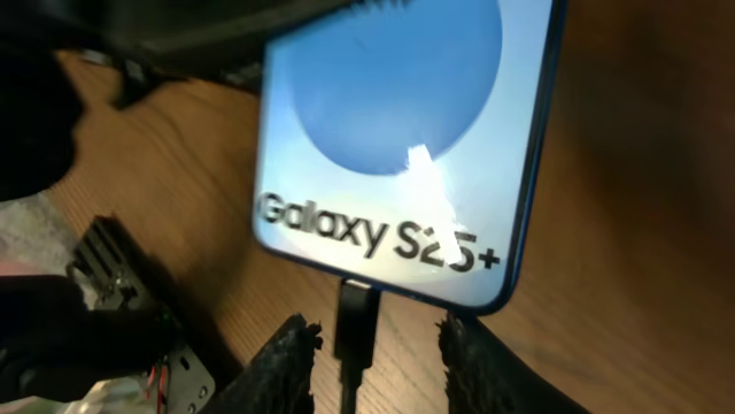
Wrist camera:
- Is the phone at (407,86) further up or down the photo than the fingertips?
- up
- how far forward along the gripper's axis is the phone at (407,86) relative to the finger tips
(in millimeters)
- 15mm
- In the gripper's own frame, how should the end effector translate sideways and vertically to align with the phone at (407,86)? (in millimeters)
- right by 10mm / up by 61mm
